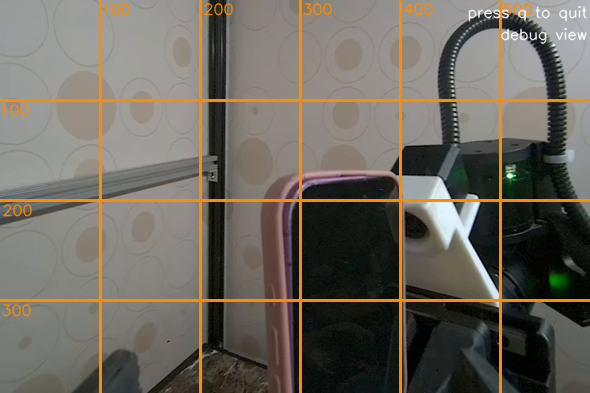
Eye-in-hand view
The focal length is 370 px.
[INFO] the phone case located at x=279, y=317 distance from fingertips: 2.0 cm
